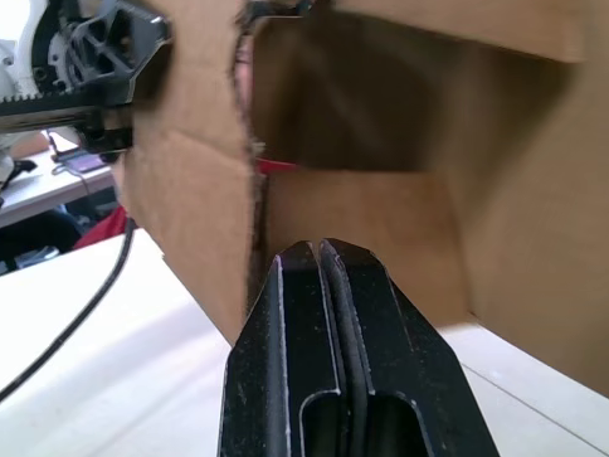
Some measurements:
Let me know the depth of the spot at (232, 408). Tell me briefly. Answer: Roughly 6.0 cm from the viewpoint.
How far is the spot at (33, 69) from me, looking through this camera? Answer in a sentence. Answer: It's roughly 17.2 cm from the lens.
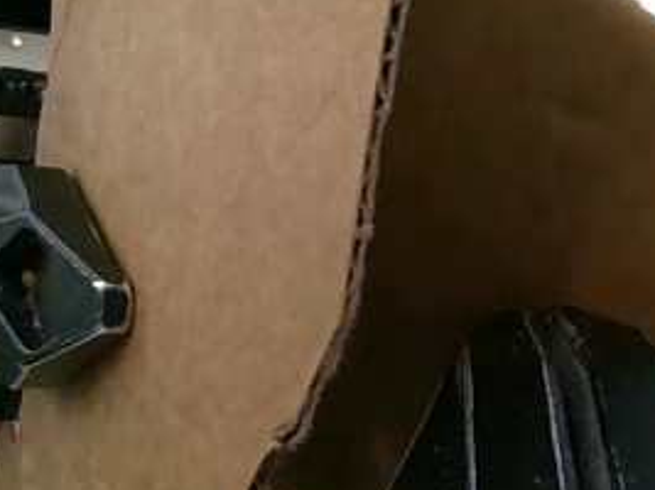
Let me know the depth of the spot at (548, 447). Tell me briefly. Answer: Roughly 7.0 cm from the viewpoint.
How far is the spot at (153, 270) from me, looking through this camera? Answer in a sentence. Answer: It's roughly 9.4 cm from the lens.
